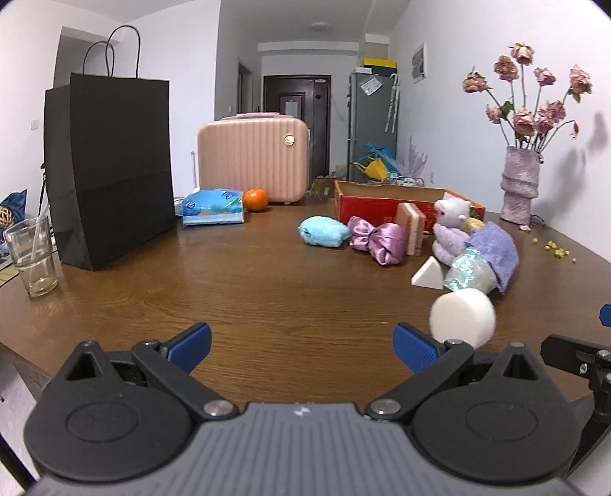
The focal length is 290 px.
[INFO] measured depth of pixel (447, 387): 7.1 centimetres
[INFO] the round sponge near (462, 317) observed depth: 22.0 centimetres
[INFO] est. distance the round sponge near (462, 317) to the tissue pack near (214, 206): 51.6 centimetres
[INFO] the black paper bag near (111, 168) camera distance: 39.0 centimetres
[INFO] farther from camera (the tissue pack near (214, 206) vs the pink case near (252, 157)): the pink case
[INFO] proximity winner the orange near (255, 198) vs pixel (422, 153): the orange near (255, 198)
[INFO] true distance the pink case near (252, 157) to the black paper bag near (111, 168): 40.5 centimetres
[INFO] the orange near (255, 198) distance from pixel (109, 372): 65.6 centimetres
